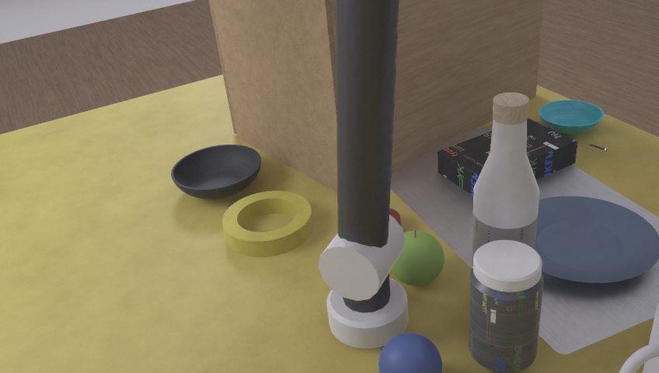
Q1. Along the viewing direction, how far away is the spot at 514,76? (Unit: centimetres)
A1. It's about 104.0 cm away.

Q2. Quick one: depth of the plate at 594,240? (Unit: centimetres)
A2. Roughly 75.2 cm from the viewpoint.

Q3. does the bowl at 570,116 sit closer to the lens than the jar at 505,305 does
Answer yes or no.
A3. No

